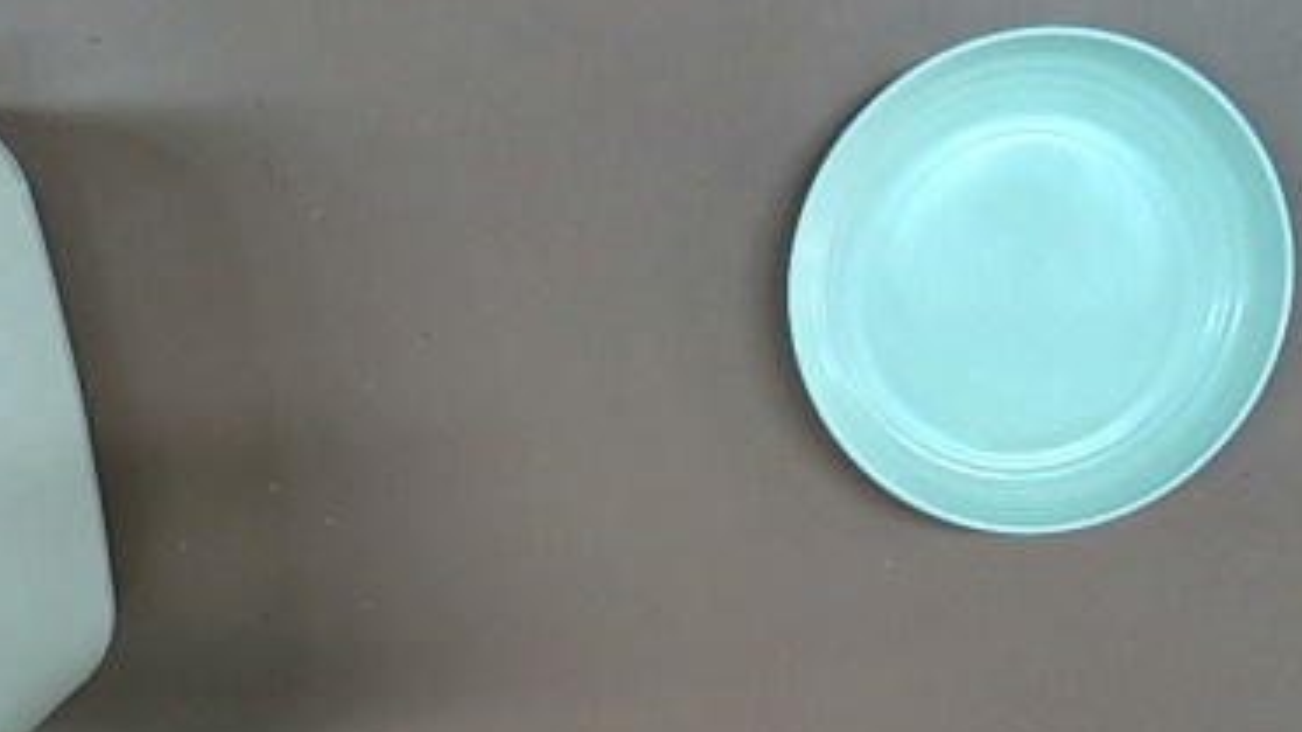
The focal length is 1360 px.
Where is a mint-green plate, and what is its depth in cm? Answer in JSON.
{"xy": [1041, 257], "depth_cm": 54.7}
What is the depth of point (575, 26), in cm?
53.5
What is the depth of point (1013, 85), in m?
0.53
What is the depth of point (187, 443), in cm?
56.9
